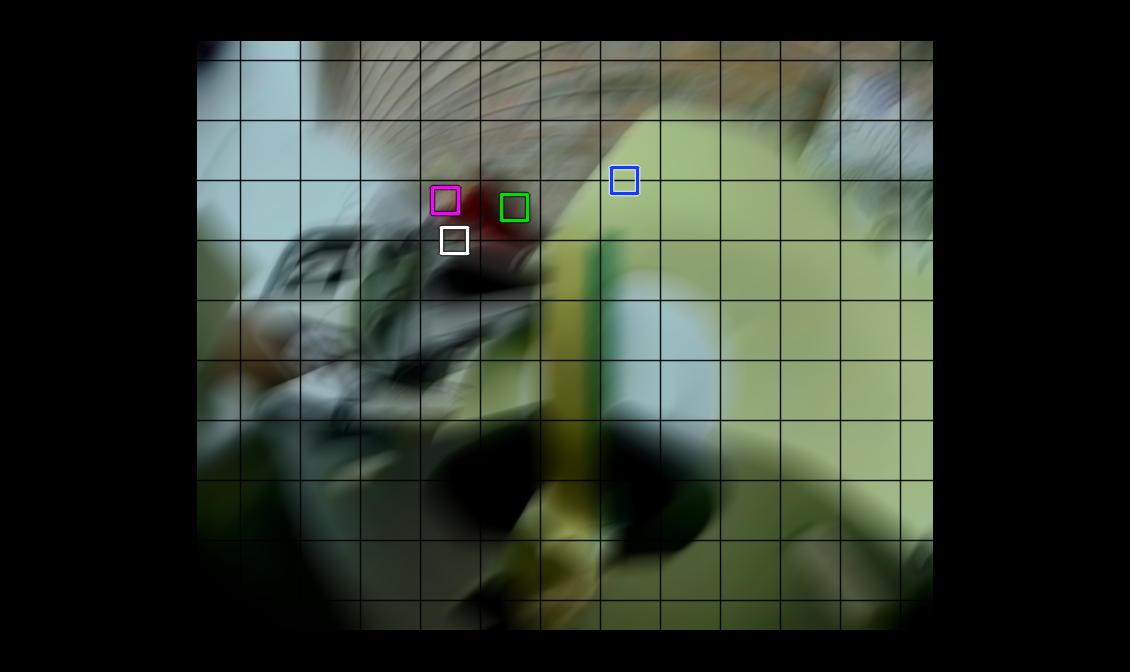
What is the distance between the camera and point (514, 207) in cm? 88 centimeters
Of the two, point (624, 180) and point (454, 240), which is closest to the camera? Point (624, 180)
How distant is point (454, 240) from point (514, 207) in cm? 78 centimeters
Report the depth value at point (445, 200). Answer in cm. 76 centimeters
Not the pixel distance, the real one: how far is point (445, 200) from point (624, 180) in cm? 96 centimeters
